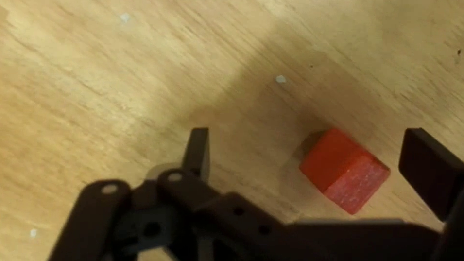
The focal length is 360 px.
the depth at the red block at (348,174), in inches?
6.4 inches.

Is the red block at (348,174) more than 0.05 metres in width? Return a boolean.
False

